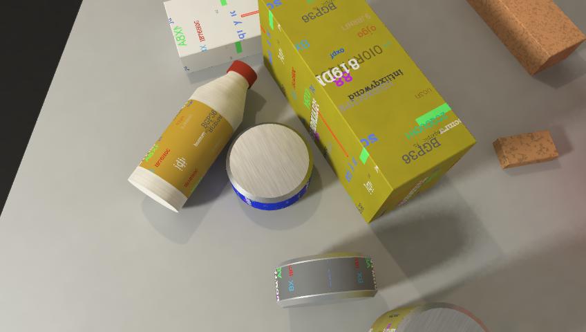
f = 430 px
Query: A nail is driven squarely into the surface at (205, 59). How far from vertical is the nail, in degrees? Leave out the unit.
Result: 90
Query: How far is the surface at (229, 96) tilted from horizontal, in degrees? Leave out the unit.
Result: 38
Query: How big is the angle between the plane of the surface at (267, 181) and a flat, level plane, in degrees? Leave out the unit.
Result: 0
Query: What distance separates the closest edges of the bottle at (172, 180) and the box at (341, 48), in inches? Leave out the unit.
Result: 0.8
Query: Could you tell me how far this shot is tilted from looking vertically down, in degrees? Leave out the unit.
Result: 21
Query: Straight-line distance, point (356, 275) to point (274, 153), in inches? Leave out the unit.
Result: 5.7
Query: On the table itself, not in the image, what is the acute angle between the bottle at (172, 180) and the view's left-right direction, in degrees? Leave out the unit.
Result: 60
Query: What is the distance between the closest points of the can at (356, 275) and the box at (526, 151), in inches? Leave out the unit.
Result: 7.2
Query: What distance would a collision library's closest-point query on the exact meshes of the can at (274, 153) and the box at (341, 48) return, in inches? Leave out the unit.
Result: 0.6
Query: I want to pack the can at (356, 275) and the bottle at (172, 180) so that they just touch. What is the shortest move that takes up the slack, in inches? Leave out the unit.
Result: 4.3
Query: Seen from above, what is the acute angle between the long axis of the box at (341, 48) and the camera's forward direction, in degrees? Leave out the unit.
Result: 31
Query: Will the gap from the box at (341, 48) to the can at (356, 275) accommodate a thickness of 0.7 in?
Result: Yep.
